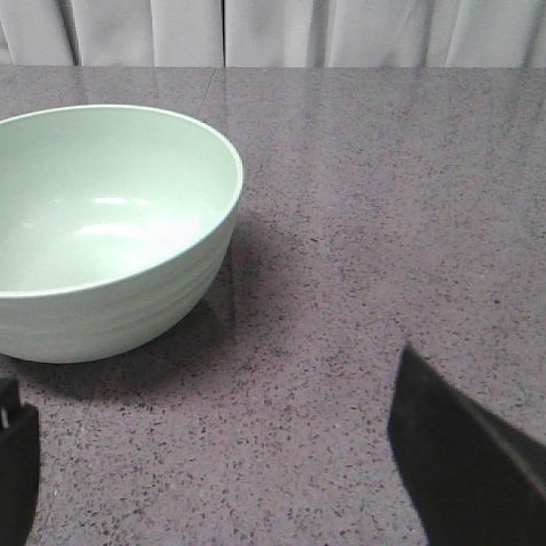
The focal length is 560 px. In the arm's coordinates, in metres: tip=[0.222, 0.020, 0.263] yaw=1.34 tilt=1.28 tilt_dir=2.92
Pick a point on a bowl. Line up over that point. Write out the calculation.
Bowl: pixel (61, 232)
Going straight down, the gripper lands: below the picture
Offset right in the picture ≈ -0.111 m
Offset up in the picture ≈ 0.262 m
Picture right, in the arm's axes = (cos(yaw), sin(yaw)) = (cos(1.34), sin(1.34)) = (0.229, 0.973)
Picture up, in the arm's axes = (-sin(yaw), cos(yaw)) = (-0.973, 0.229)
Move = offset right × picture right + offset up × picture up = -0.111 × (0.229, 0.973) + 0.262 × (-0.973, 0.229) = (-0.280, -0.048) m
Target = tip + move = (0.222, 0.020) + (-0.280, -0.048) = (-0.058, -0.028) m
Distance to move = √((-0.280)² + (-0.048)²) = 0.284 m
Lined up before the move (within 0.02 m)? 0.284 ≥ 0.02, so no
